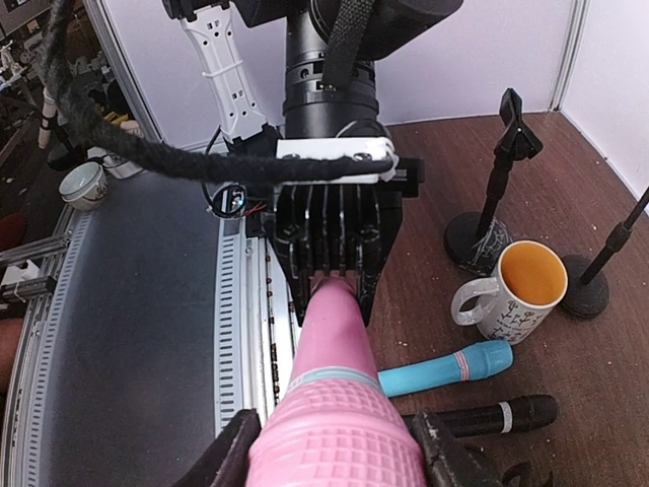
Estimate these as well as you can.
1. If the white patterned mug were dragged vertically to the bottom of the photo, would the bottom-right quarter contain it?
Yes.
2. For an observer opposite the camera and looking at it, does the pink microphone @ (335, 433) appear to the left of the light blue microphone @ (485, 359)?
No.
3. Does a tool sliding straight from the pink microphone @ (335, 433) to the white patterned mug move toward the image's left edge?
No.
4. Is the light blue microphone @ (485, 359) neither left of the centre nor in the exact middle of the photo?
Yes.
